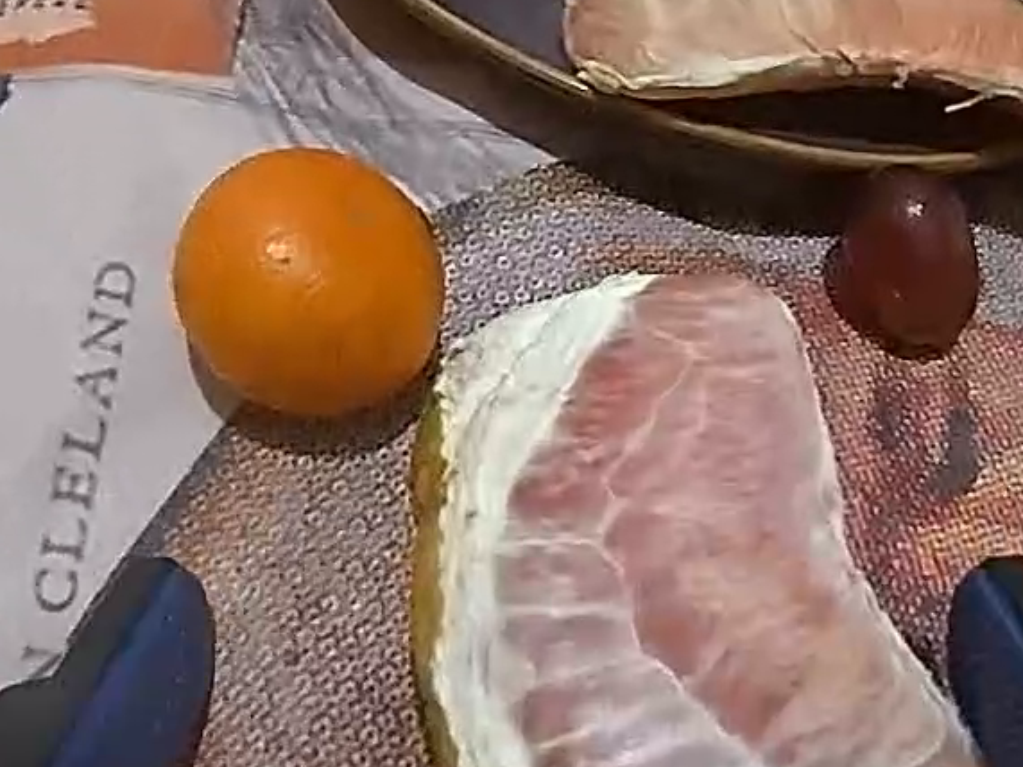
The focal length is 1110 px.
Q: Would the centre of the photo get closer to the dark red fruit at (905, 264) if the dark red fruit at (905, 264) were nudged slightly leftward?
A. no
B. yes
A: B
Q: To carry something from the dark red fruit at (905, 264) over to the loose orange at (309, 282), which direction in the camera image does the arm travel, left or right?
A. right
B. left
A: B
